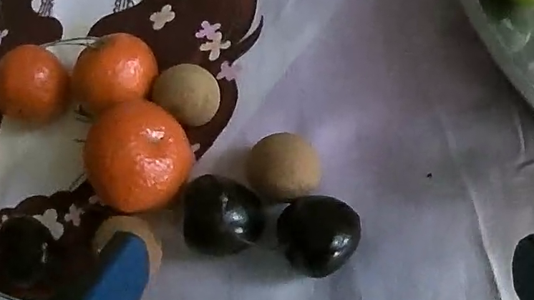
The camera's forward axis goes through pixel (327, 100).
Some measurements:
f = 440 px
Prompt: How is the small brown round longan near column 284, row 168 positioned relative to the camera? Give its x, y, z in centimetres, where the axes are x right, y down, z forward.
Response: (-1.5, 2.0, 15.4)

